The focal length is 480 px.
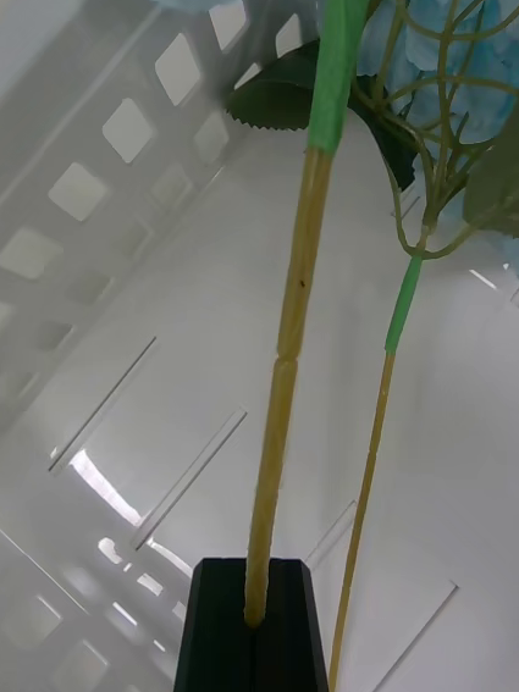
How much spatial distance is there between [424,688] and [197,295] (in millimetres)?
180

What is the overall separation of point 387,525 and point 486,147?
0.142 metres

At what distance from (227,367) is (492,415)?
0.357 feet

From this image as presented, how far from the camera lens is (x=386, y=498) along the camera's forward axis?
0.194m

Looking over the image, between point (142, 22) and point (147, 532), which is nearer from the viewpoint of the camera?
point (142, 22)

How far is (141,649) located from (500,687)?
13.9cm

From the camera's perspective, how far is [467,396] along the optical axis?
19.4cm

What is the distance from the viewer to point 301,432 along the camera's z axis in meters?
0.198

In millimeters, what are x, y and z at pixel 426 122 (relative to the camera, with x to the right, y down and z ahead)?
(55, -73, 154)

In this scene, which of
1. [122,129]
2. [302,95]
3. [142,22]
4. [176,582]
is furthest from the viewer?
[176,582]

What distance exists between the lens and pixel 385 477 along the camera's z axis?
0.194 metres

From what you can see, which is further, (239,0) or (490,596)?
(490,596)

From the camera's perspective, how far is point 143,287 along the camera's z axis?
0.206 metres

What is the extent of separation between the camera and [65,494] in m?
0.203

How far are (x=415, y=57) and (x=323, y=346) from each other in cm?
10.7

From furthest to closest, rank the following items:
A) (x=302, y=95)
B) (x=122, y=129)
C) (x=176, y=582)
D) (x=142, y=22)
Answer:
(x=176, y=582), (x=302, y=95), (x=122, y=129), (x=142, y=22)

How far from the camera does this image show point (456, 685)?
186mm

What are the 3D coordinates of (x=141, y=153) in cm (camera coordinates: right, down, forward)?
(-4.0, -6.6, 16.1)

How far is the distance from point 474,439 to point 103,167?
6.72 inches

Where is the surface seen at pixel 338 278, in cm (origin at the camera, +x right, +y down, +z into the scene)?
(3.3, -2.8, 20.1)

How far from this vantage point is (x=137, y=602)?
0.198m

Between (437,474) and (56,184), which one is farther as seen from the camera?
(437,474)

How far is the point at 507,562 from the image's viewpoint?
18.8 cm
